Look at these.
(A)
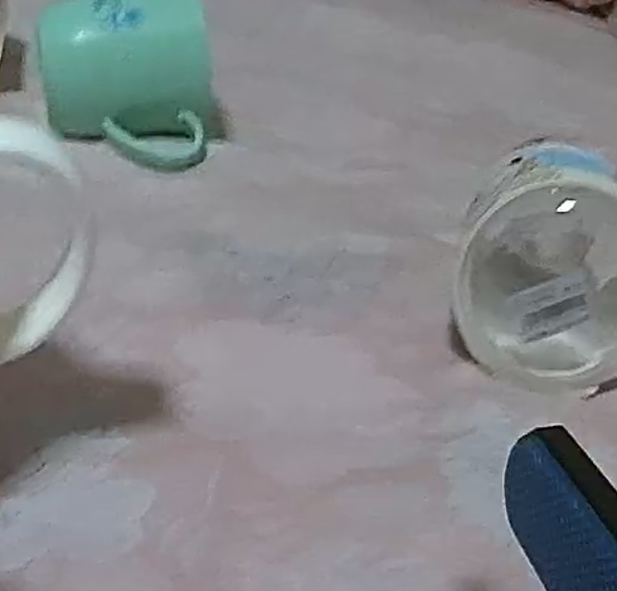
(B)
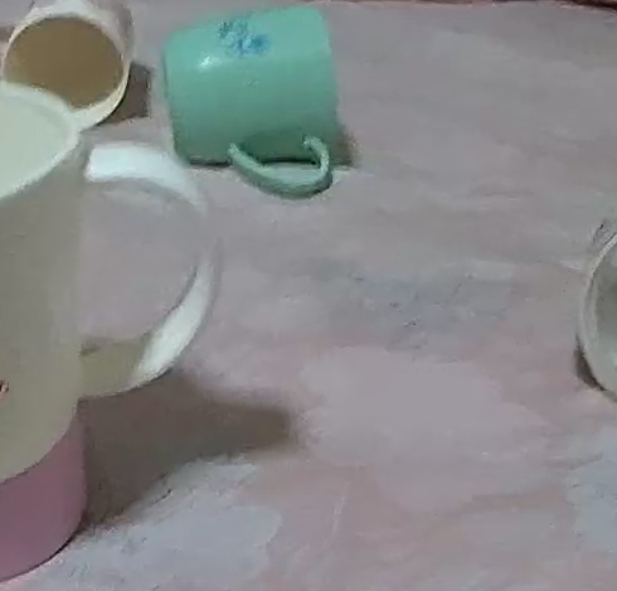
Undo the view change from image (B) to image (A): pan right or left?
left

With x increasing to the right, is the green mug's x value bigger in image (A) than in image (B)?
no

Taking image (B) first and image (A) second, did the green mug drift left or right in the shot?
left

